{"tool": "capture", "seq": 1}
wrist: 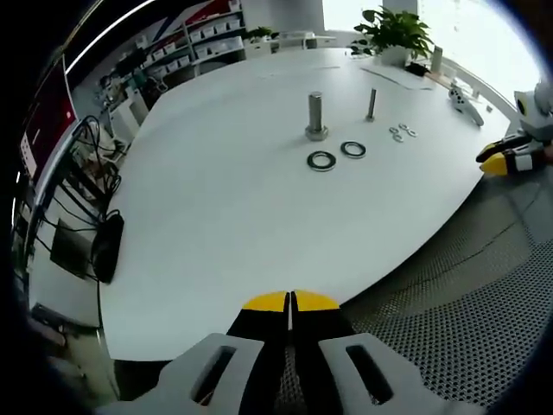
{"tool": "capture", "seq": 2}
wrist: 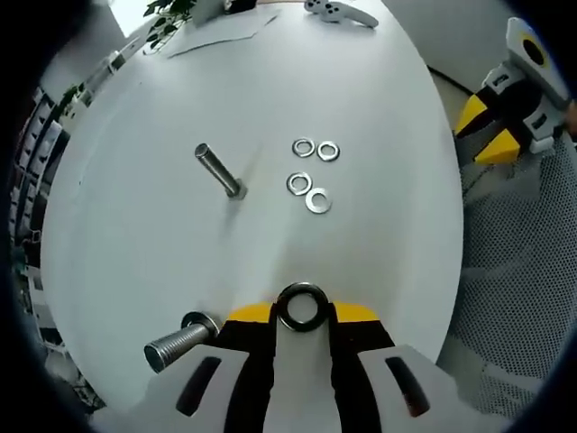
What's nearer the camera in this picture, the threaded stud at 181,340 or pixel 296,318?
threaded stud at 181,340

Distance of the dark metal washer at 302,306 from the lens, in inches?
4.9

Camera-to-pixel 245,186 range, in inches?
5.8

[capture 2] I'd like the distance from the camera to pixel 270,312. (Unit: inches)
3.6

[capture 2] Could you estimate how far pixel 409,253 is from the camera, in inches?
5.1

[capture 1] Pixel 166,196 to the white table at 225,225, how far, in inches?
4.8

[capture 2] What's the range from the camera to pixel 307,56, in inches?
7.6

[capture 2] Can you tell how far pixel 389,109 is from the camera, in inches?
6.4

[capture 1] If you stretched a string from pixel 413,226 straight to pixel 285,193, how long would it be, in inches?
5.7

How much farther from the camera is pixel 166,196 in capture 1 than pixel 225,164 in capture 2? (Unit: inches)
2.8

